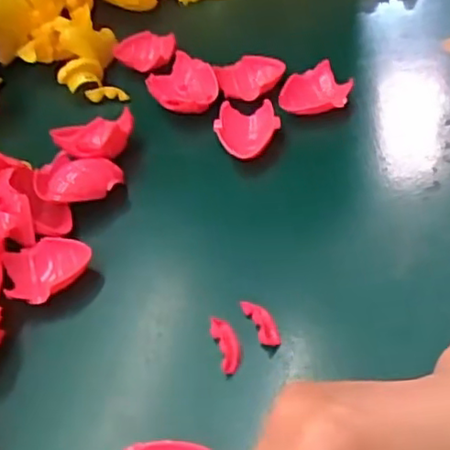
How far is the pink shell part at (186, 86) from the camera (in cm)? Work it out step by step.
Edge pixels: (175, 53), (216, 99)
Real span ~ 4.0 cm
Span in pixels = sqrt((216 - 175)**2 + (99 - 53)**2) = 62 px
Focal length ~ 660 px
Depth = focal length * real span / span in pixels = 660 * 4.0 / 62 = 42.6 cm
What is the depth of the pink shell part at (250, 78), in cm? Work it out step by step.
Edge pixels: (220, 90), (285, 65)
Real span ~ 4.6 cm
Span in pixels = sqrt((285 - 220)**2 + (90 - 65)**2) = 70 px
Depth = focal length * real span / span in pixels = 660 * 4.6 / 70 = 43.4 cm
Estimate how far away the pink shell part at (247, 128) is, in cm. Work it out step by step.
Edge pixels: (213, 128), (280, 128)
Real span ~ 4.1 cm
Span in pixels = 280 - 213 = 67 px
Depth = focal length * real span / span in pixels = 660 * 4.1 / 67 = 40.4 cm
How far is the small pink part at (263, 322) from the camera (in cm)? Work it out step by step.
Edge pixels: (249, 301), (275, 348)
Real span ~ 2.6 cm
Span in pixels = sqrt((275 - 249)**2 + (348 - 301)**2) = 54 px
Depth = focal length * real span / span in pixels = 660 * 2.6 / 54 = 31.8 cm
